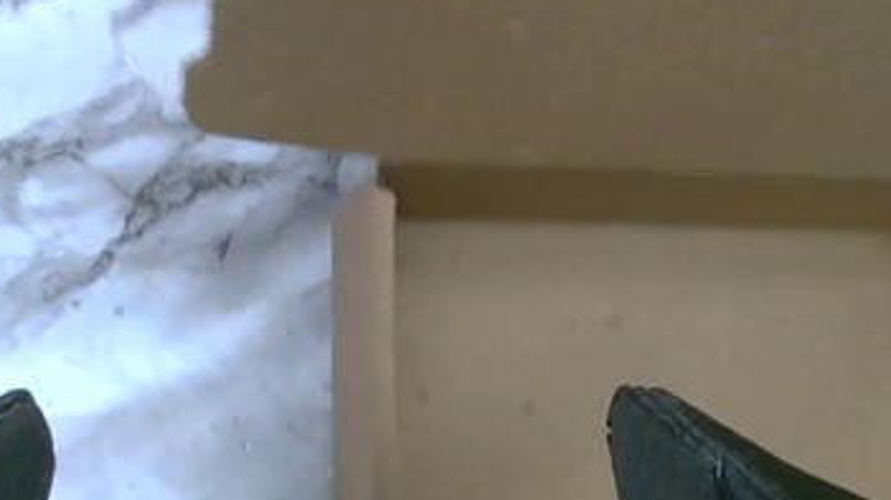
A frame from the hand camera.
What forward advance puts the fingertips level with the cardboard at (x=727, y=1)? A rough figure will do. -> Approx. 0.08 meters.
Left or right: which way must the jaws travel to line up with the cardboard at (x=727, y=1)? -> Right.
